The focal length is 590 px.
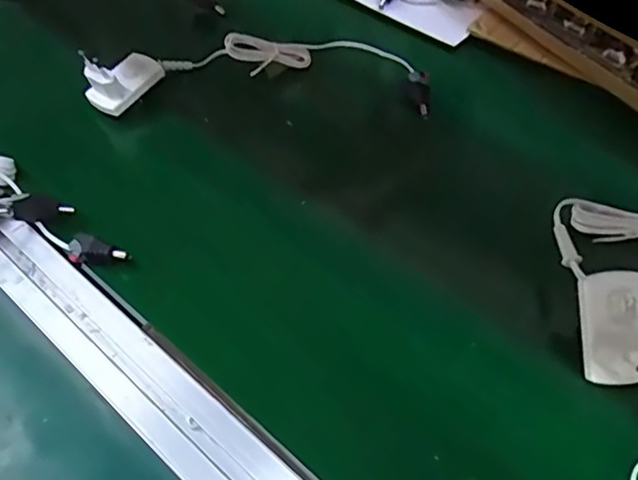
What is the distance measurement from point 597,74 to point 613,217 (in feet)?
0.461

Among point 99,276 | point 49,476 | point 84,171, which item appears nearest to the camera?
point 49,476

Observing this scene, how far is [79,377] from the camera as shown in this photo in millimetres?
327

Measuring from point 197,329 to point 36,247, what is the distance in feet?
0.456

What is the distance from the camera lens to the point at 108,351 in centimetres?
34.8

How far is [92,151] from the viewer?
46.3cm

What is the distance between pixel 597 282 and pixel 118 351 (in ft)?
0.909

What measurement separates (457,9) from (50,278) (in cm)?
43.0

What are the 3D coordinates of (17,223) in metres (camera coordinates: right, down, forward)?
(-0.208, -0.012, 0.405)

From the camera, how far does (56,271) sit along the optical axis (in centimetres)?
38.0

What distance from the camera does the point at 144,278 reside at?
407 millimetres

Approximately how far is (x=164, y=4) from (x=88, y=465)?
51.1cm

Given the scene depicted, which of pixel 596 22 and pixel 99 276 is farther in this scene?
pixel 596 22

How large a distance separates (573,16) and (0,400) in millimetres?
517

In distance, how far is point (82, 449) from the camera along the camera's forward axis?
0.308 metres

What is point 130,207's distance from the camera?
48.3cm

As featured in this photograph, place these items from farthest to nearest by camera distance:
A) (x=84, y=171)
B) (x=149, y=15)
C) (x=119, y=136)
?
(x=149, y=15)
(x=119, y=136)
(x=84, y=171)

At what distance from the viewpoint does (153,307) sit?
1.398 ft

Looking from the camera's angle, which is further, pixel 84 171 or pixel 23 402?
pixel 84 171

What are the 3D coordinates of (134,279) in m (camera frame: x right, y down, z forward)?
(-0.126, 0.027, 0.401)

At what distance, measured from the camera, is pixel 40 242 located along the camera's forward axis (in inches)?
15.67

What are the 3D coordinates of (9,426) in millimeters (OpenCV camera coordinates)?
(-166, 100, 315)
